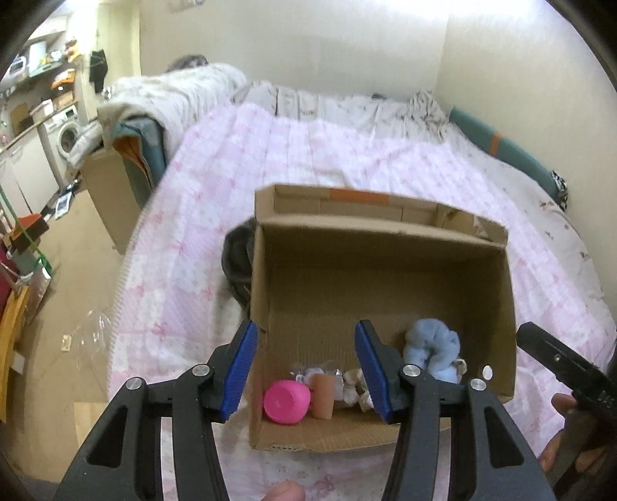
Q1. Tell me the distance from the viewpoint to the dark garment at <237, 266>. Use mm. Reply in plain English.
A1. The estimated depth of the dark garment at <237, 266> from the camera is 302 mm.

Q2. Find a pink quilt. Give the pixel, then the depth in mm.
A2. <316, 154>, 593 mm

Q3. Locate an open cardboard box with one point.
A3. <386, 235>

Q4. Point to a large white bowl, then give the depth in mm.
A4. No large white bowl in view, so I can't say.

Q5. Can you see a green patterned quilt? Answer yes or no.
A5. no

